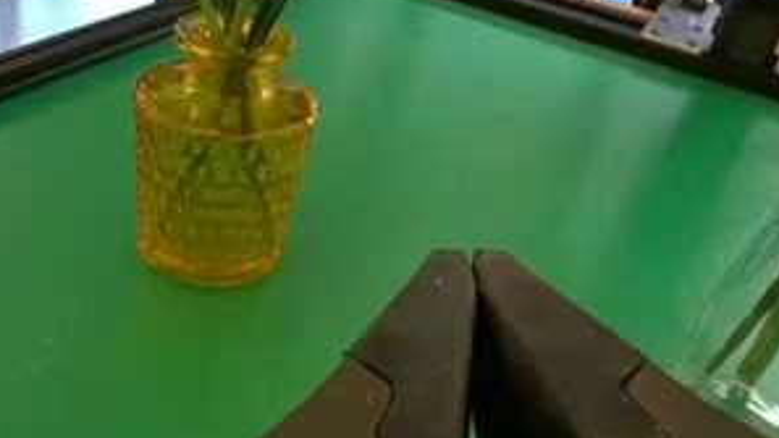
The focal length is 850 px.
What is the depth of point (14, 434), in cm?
26.4
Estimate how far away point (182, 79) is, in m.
0.332
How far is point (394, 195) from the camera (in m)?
0.438
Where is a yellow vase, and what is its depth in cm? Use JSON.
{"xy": [224, 114], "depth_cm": 31.6}
